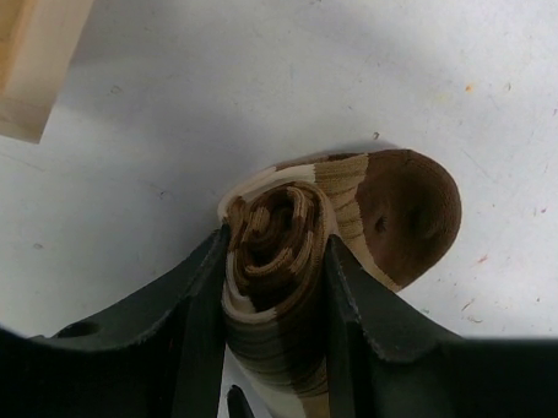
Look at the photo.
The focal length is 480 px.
Q: Let me know the depth of the spot at (222, 130).
(A) 26.9 inches
(B) 2.5 inches
(C) 12.3 inches
(D) 5.6 inches
A: D
Q: Looking from the camera, how much further away is the spot at (69, 39) than the spot at (424, 383)? (Unit: inches)
A: 1.0 inches
Q: Verify: the spot at (206, 405) has smaller depth from the camera than the spot at (264, 22).
(A) Yes
(B) No
A: A
Q: How far back from the lens is the spot at (412, 259)?
(A) 3.5 inches
(B) 30.7 inches
(C) 7.2 inches
(D) 14.8 inches
A: C
Q: i need the depth for the spot at (285, 42)
(A) 2.2 inches
(B) 8.5 inches
(C) 3.4 inches
(D) 5.4 inches
A: D
Q: How much distance lies between the spot at (285, 42) and the spot at (206, 405), point to point?
(A) 3.9 inches
(B) 5.5 inches
A: A
